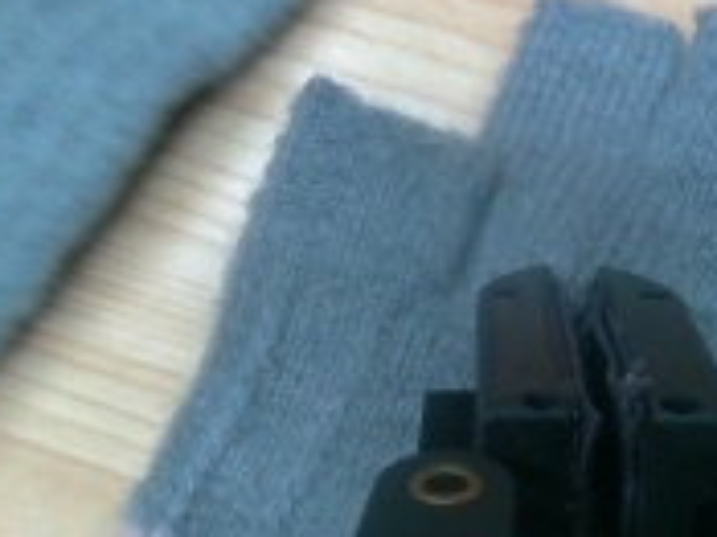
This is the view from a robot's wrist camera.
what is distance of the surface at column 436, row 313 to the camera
9.8 centimetres.
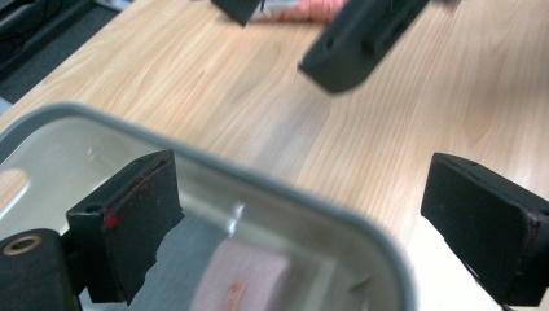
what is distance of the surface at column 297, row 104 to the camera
29.0 centimetres.
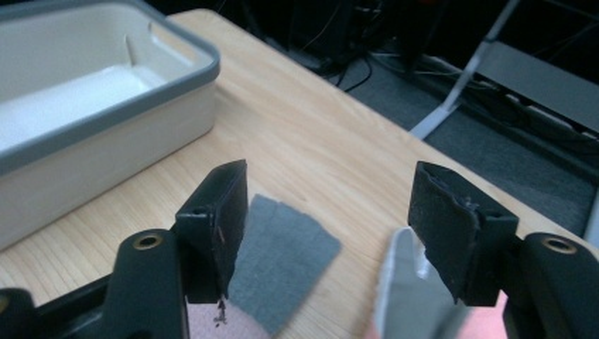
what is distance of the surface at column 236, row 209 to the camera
8.5 centimetres.
